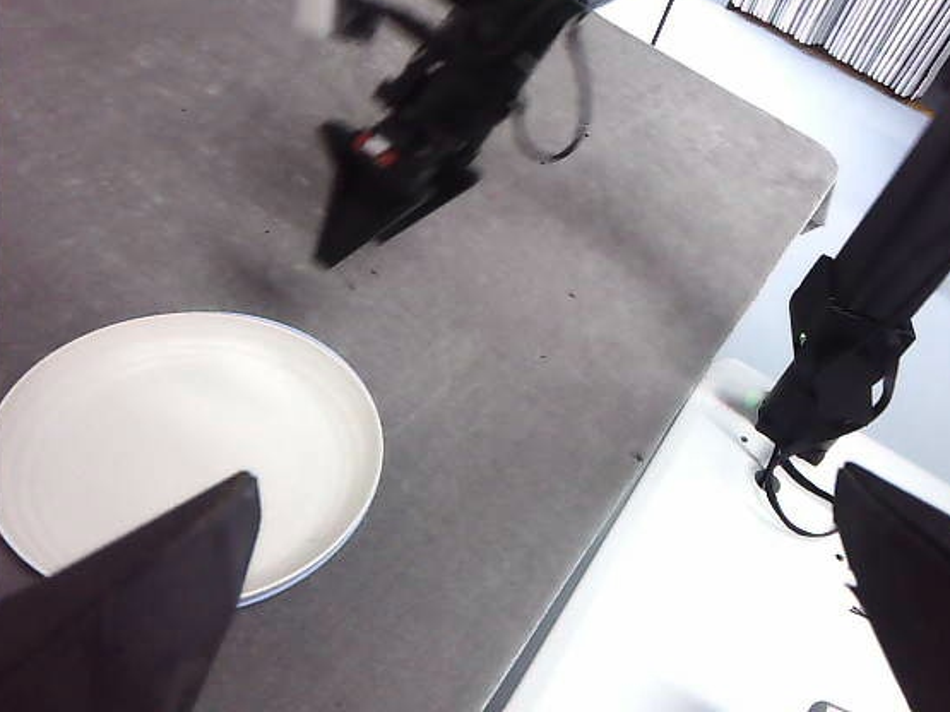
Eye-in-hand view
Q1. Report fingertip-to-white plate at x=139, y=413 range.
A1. The white plate is 42.8 cm away.

